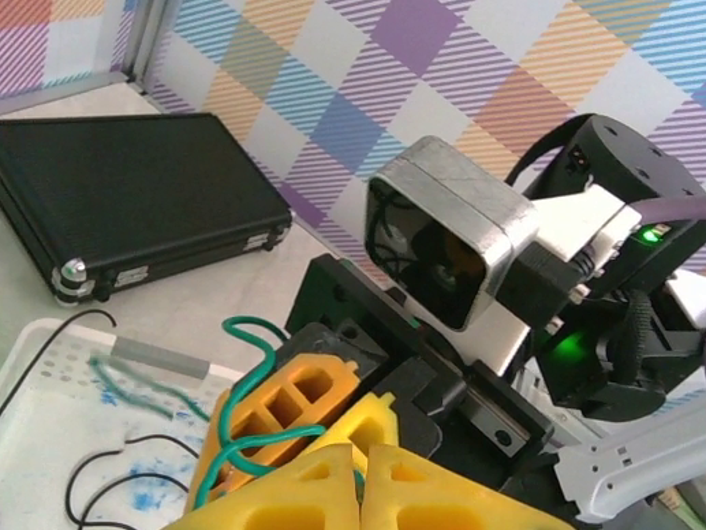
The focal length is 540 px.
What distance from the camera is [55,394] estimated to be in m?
0.462

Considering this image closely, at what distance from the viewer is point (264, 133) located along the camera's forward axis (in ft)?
2.757

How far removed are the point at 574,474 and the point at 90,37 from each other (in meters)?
0.803

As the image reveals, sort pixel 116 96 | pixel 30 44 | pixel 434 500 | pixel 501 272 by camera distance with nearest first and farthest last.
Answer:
pixel 434 500, pixel 501 272, pixel 30 44, pixel 116 96

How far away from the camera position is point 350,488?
74 millimetres

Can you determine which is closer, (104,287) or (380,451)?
(380,451)

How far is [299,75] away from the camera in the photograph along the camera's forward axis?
0.774 meters

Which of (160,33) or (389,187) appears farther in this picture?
(160,33)

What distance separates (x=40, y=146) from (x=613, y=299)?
1.811ft

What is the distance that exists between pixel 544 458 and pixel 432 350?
408mm

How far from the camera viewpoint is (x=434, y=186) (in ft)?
0.452

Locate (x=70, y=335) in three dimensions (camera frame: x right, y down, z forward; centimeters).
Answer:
(-22.3, 5.5, 42.0)

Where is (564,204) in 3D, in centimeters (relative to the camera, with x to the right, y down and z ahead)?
(5.8, -1.7, 14.7)

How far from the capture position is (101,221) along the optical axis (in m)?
0.528

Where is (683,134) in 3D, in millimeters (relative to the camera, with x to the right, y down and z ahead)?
(387, -153, 624)

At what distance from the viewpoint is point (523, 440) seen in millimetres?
170

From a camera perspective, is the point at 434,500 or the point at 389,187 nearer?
the point at 434,500

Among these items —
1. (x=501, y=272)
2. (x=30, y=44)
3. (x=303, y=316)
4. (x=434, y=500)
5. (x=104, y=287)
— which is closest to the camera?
(x=434, y=500)

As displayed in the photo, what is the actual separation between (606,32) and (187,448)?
2.062ft

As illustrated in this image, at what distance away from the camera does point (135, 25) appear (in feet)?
2.617

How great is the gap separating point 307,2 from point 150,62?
11.25 inches

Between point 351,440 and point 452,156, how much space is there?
8.5 centimetres

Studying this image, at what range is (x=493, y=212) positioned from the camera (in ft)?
0.439
